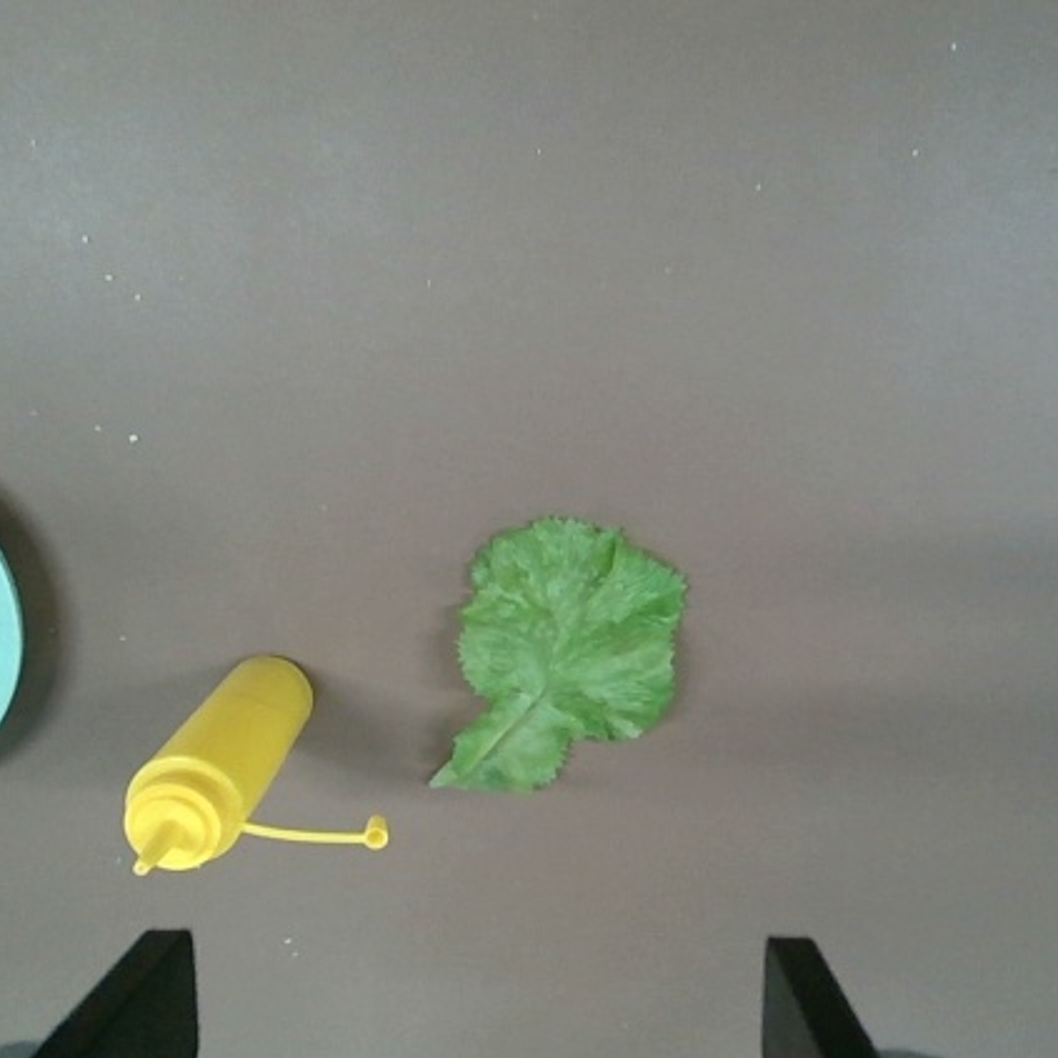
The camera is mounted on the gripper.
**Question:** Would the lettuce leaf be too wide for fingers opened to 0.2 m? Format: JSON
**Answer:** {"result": false}

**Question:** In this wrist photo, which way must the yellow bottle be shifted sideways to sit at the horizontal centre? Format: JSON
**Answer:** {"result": "right"}

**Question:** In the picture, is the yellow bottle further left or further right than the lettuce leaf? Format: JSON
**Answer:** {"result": "left"}

